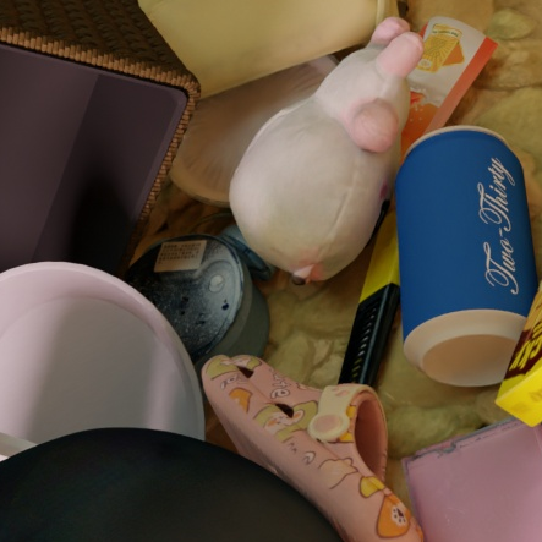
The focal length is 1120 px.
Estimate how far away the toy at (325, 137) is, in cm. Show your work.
Edge pixels: (396, 17), (272, 266)
Physical size ~ 18.2 cm
Size in pixels = sqrt((396 - 272)**2 + (266 - 17)**2) = 278 px
Distance = focal length * physical size / size in pixels = 1120 * 18.2 / 278 = 73.3 cm
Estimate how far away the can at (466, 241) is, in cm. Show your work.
Edge pixels: (458, 126), (474, 387)
Physical size ~ 15.7 cm
Size in pixels = sqrt((474 - 458)**2 + (387 - 126)**2) = 261 px
Distance = focal length * physical size / size in pixels = 1120 * 15.7 / 261 = 67.4 cm
